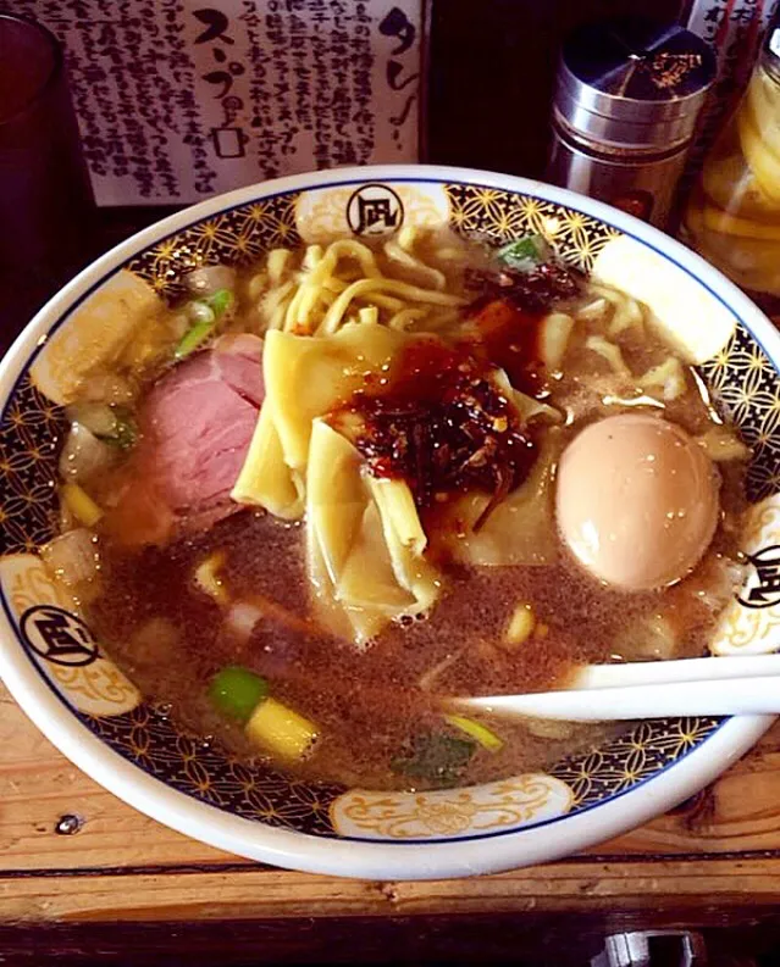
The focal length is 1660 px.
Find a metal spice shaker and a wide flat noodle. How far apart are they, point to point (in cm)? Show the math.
Metal spice shaker: at (628, 114), depth ≈ 53.0 cm
Wide flat noodle: at (360, 544), depth ≈ 50.5 cm
Offset across the image ≈ 16.1 cm
Depth offset = 53.0 - 50.5 = 2.5 cm
Straight-line distance = √(offset across the image² + depth offset²) = √(16.1² + 2.5²) = 16.3 cm
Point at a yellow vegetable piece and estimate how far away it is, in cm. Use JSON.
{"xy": [281, 731], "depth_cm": 47.2}
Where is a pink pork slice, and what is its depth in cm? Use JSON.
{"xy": [192, 443], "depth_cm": 52.4}
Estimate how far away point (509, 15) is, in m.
0.56
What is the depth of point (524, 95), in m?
0.59
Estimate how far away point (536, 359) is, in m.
0.55
